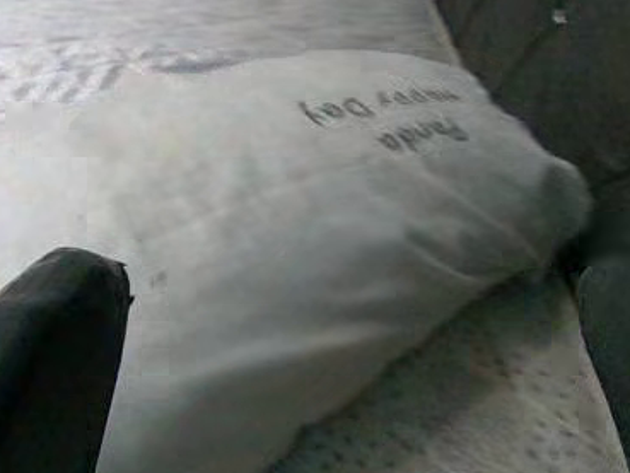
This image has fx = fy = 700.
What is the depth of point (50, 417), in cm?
7.3
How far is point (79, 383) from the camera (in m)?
0.08
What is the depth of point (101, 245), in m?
0.36
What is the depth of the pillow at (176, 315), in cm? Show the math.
Real size ~ 27.1 cm
Edges: (23, 116), (282, 453)
Size in pixels = sqrt((282 - 23)**2 + (453 - 116)**2) = 425 px
Depth = focal length * real size / size in pixels = 700 * 27.1 / 425 = 44.6 cm
